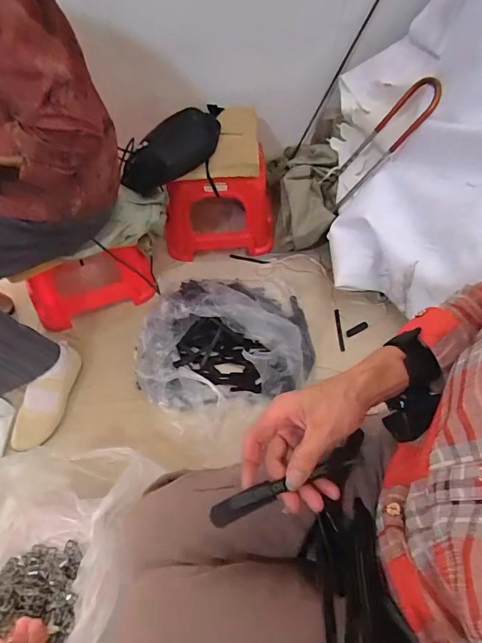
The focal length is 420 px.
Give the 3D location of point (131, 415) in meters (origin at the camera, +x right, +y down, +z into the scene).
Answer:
(-0.255, 0.220, 0.968)

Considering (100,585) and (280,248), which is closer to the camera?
(100,585)

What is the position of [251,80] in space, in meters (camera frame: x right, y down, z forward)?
(0.035, -0.798, 1.377)

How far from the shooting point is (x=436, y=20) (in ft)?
3.550

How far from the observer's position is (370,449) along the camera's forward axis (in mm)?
471

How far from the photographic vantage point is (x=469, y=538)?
25.3 cm

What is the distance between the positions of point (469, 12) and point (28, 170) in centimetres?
108.6

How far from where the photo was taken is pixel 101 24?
1130 millimetres

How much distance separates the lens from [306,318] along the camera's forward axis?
3.625ft

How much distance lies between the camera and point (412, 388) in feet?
1.328

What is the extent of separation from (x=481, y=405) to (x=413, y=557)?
0.544ft

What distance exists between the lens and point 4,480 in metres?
0.641

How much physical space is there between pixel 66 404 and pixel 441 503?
2.760ft

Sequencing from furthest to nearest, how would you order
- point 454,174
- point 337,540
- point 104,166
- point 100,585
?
point 454,174
point 104,166
point 100,585
point 337,540

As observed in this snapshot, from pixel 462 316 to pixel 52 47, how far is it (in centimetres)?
64.6

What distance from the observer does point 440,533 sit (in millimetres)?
282

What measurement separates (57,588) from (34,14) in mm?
809

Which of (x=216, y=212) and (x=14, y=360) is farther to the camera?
(x=216, y=212)

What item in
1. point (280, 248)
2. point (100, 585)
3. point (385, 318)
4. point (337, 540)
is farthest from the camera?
point (280, 248)

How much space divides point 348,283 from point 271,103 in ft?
2.698

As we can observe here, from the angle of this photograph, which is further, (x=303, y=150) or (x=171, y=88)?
(x=171, y=88)

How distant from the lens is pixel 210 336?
107.0 cm

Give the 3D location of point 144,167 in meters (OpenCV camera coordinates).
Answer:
(-0.257, -0.409, 1.104)
